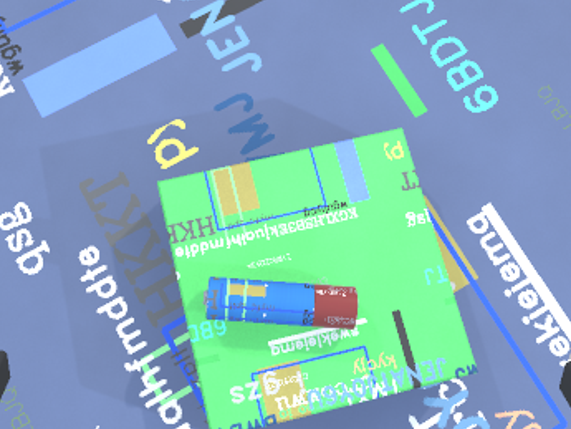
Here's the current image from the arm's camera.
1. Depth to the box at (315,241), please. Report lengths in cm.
Close to 25.8 cm.
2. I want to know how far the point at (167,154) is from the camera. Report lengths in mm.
Somewhere near 287 mm.
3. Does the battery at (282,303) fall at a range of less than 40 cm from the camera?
yes
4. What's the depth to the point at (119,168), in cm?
Around 28.4 cm.
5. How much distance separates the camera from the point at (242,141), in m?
0.291 m from the camera.
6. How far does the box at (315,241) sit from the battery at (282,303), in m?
Around 0.031 m, point to point.
